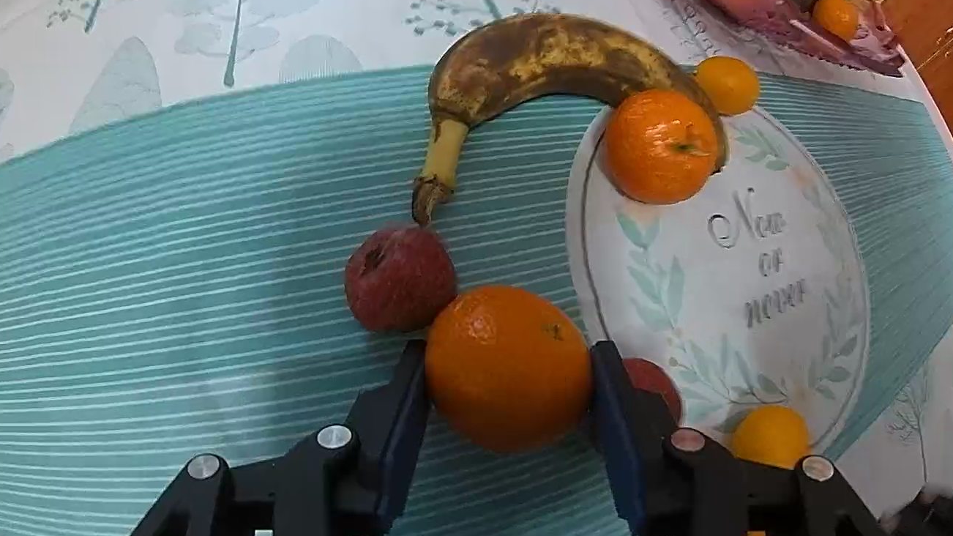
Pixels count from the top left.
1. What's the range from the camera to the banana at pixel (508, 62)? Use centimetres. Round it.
About 16 cm.
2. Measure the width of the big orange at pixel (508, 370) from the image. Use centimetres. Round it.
About 4 cm.
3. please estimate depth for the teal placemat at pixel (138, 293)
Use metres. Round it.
About 0.12 m.
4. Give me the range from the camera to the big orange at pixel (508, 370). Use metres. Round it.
About 0.10 m.
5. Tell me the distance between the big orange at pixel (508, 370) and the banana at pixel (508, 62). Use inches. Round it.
About 4 in.
